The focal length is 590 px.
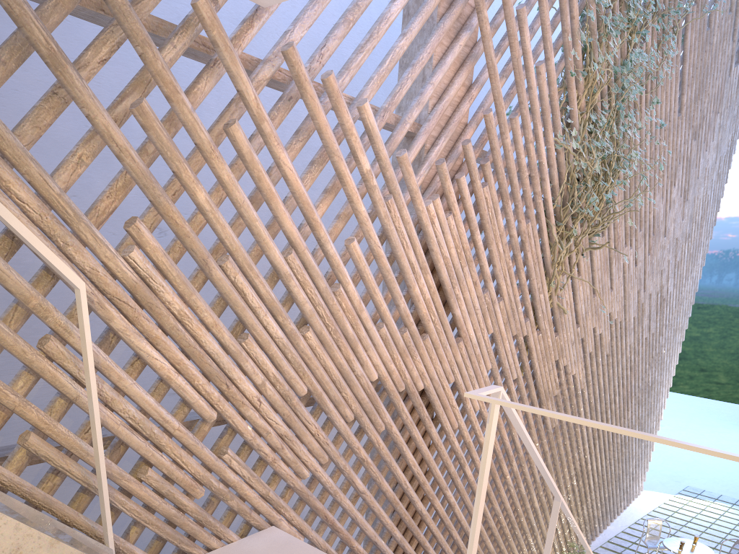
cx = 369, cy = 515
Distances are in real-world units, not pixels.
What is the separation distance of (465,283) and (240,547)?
4.18ft

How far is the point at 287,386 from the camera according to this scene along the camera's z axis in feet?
5.10

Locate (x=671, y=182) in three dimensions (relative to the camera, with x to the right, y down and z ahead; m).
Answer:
(1.97, -2.18, 3.87)

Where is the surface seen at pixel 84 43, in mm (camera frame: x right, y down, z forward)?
(-1123, -1857, 2335)

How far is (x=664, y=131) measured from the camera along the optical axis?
11.4ft

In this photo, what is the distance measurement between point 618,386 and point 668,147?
149 cm

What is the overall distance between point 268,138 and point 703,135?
13.9ft

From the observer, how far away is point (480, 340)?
235 cm

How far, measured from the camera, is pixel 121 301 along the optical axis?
1124 millimetres

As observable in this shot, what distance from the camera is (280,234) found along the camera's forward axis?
10.7ft

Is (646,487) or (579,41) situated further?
(646,487)

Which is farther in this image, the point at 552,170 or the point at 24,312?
the point at 552,170

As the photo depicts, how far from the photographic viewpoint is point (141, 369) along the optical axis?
1269 mm

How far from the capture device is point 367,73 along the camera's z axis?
3.34 metres

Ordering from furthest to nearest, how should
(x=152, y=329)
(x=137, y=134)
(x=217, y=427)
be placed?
(x=217, y=427)
(x=137, y=134)
(x=152, y=329)

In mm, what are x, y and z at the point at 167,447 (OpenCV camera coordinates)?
(-445, -150, 1304)

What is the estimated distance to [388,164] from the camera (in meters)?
1.61

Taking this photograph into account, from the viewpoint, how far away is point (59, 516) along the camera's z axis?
3.78 feet

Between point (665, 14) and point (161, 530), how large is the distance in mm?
3452

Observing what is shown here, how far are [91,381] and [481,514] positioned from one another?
78cm

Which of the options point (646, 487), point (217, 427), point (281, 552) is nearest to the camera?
point (281, 552)

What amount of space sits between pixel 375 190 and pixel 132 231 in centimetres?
76

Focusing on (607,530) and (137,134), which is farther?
(607,530)
